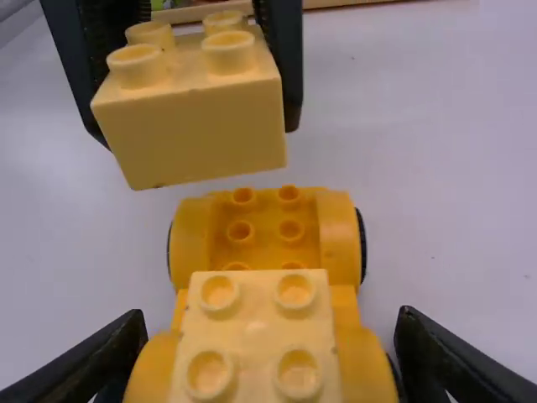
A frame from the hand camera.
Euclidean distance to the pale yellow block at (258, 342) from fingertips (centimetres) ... 3.3
